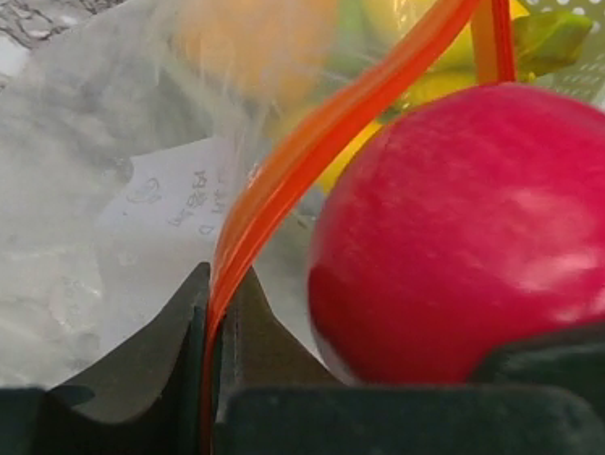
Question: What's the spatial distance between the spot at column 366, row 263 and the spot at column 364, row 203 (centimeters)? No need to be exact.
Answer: Approximately 1cm

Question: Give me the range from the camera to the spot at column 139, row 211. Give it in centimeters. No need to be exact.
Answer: Approximately 35cm

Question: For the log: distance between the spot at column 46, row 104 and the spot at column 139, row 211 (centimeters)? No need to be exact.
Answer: Approximately 8cm

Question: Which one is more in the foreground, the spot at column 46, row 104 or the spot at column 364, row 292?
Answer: The spot at column 364, row 292

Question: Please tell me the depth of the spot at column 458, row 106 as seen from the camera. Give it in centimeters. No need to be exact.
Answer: Approximately 12cm

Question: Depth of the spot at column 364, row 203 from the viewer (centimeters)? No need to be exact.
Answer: Approximately 12cm

